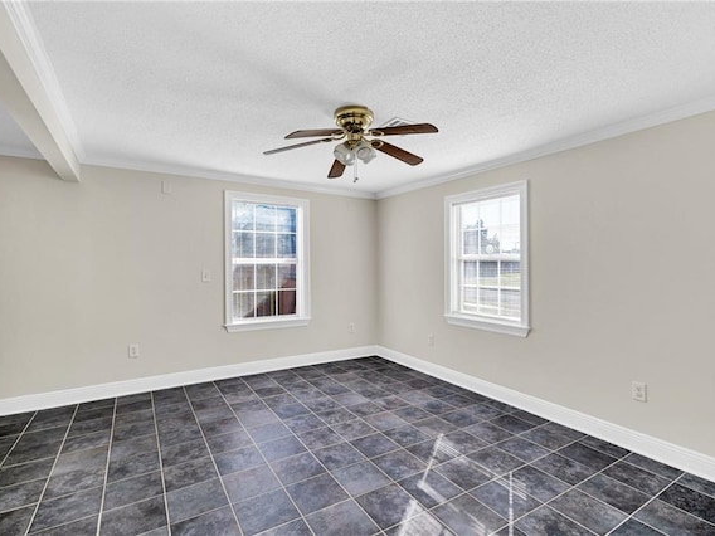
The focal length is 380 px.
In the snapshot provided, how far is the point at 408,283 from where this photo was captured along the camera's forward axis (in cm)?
496

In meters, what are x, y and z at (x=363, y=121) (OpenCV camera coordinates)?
(0.04, -0.97, 2.51)

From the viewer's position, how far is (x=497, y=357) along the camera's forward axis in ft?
12.2

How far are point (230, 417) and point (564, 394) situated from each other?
2.85m

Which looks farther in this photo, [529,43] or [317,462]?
[317,462]

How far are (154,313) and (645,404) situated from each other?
14.6ft

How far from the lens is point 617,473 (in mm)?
2353

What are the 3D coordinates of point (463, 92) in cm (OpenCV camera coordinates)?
(65, -107, 231)

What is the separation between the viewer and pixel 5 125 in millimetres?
2939

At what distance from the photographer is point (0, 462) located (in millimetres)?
2595

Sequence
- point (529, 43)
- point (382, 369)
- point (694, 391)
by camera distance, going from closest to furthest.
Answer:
point (529, 43) < point (694, 391) < point (382, 369)

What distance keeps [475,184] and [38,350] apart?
453cm

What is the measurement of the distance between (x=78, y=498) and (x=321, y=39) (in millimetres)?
2797

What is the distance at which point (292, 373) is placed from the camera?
4.66 m

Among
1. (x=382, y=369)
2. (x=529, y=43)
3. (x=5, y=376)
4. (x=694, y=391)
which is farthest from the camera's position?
(x=382, y=369)

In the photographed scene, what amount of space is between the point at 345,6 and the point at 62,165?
2.88 meters

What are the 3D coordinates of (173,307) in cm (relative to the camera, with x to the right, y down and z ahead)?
(-199, 43, 416)

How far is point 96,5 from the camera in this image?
5.23 ft

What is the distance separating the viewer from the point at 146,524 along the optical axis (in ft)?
6.47

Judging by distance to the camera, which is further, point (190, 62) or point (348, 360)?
point (348, 360)

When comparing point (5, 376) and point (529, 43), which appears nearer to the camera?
point (529, 43)

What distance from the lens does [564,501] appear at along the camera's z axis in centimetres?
208

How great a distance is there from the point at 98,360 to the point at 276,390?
175 centimetres
